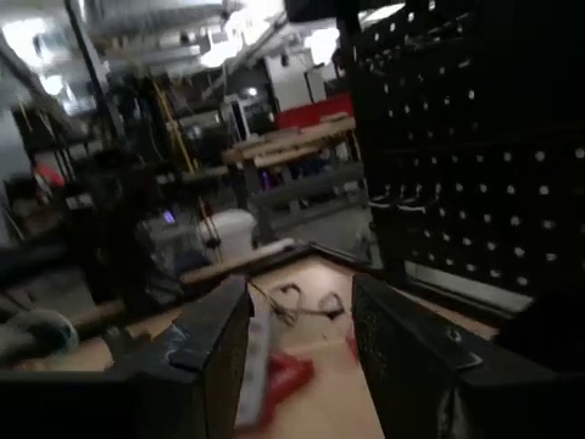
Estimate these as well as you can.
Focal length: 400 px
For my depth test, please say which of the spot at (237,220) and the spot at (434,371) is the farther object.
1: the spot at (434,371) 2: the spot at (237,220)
2
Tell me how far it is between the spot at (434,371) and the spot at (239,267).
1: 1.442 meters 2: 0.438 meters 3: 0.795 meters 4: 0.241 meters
3
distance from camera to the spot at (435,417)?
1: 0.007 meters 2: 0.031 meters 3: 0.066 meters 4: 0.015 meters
3
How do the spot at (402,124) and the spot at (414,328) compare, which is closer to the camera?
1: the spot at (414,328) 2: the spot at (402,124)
1
